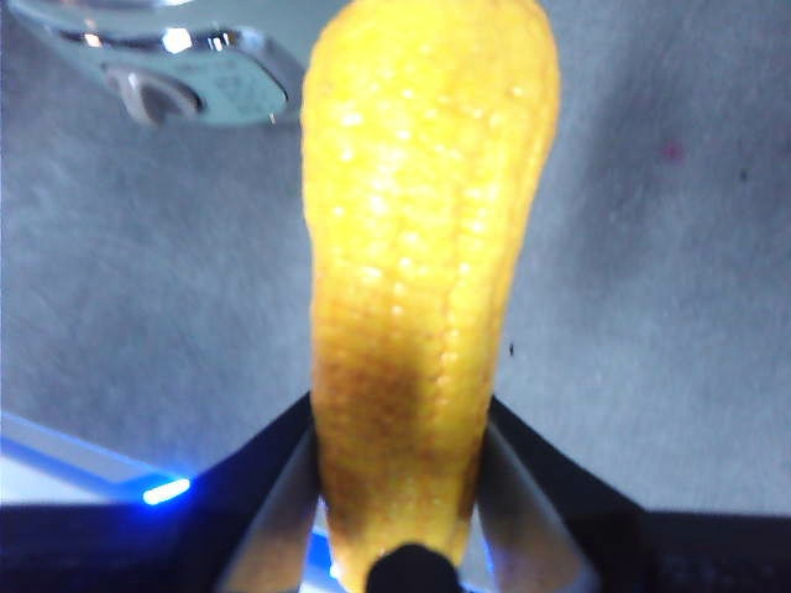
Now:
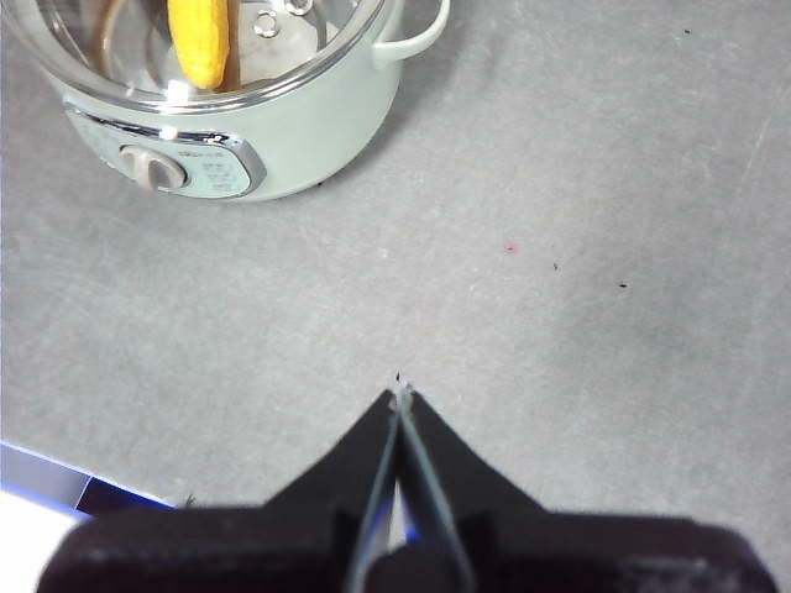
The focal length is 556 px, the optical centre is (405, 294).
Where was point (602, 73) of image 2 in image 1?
out of view
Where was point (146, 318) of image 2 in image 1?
[194, 283]
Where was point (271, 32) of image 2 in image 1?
out of view
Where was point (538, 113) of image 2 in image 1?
out of view
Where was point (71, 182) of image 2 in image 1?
[83, 113]
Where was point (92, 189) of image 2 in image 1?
[108, 121]
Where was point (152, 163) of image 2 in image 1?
[146, 88]
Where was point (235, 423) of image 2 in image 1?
hidden
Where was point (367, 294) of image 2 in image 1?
hidden
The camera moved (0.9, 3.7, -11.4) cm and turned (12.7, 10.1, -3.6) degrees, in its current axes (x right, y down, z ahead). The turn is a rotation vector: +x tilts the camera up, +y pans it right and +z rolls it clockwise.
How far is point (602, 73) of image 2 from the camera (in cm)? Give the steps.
Match in image 1: out of view, so can't triangulate
Estimated depth ≈ 47.8 cm
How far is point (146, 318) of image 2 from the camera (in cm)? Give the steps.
Match in image 1: (194, 283)
Lens distortion: small
With the camera's turn undone = (194, 283) rotated by (-12.7, -10.1, 3.6) degrees = (64, 395)
Disparity in x = 64 - 146 = -82 px
Pixels from centre = 64 - 405 = -341 px
Depth = (focal length × move right - pixels from centre × move ahead) / disparity = (556 × 0.9 - (-341) × (-11.4)) / (-82) = (500.4 - 3887.4) / (-82) = -3387 / (-82) = 41.3 cm
